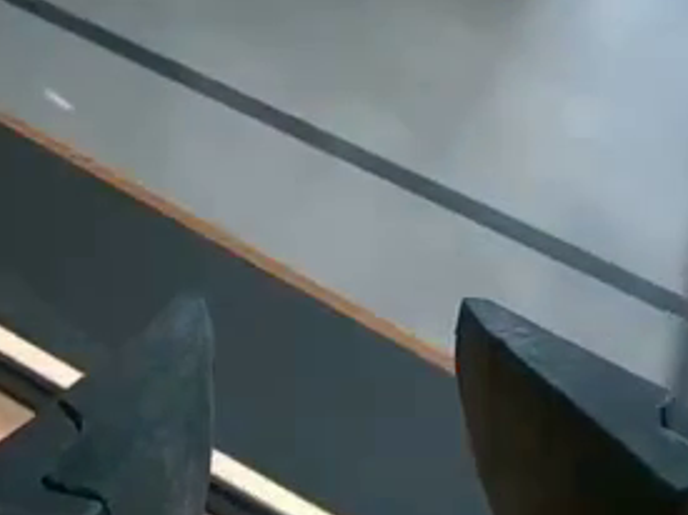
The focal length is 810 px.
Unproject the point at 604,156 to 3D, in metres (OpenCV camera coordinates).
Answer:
(0.713, -0.286, 2.297)

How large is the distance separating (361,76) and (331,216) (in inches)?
21.94

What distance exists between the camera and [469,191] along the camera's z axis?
2.076 metres

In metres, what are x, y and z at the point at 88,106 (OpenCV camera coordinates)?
(-0.643, -0.381, 1.968)

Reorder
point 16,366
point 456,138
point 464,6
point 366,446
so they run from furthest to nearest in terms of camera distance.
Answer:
point 464,6, point 456,138, point 366,446, point 16,366

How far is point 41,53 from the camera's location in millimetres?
2047

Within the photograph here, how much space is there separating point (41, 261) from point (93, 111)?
1.623 ft

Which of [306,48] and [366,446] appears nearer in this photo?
[366,446]

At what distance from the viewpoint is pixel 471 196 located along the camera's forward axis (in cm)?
207.2

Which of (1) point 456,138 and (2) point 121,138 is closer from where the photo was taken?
(2) point 121,138

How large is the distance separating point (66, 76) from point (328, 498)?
49.40 inches

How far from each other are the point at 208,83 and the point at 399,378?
38.13 inches

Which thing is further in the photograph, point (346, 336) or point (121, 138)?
point (121, 138)

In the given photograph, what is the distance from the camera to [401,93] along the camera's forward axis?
7.456 feet

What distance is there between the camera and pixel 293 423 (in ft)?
5.030

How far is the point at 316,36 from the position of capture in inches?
92.80

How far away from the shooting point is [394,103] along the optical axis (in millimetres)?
2241

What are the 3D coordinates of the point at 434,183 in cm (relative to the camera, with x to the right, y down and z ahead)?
(22.2, -19.0, 206.6)

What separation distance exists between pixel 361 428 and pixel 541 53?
4.911 feet

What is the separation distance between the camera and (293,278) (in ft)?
5.739

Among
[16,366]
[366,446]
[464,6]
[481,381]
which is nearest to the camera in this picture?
[481,381]

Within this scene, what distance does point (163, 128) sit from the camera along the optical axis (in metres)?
1.977

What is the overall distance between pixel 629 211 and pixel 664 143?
353 mm
